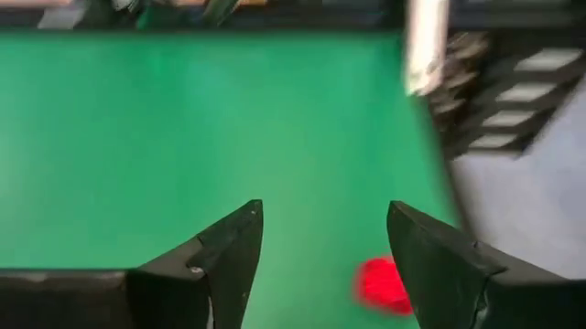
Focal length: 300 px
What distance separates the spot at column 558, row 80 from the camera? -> That's 35.5cm.
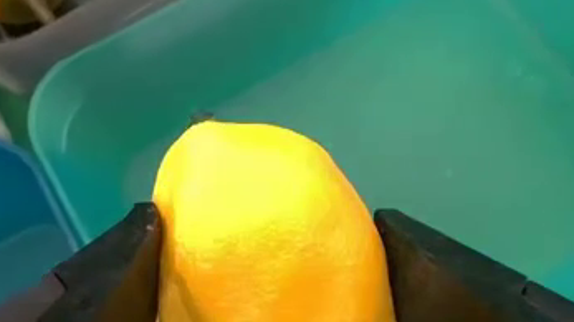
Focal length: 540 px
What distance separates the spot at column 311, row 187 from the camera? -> That's 9.3cm.
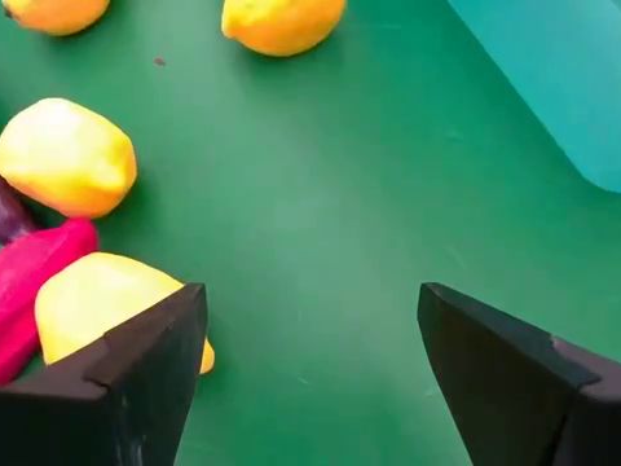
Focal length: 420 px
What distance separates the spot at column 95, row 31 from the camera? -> That's 26.8cm.
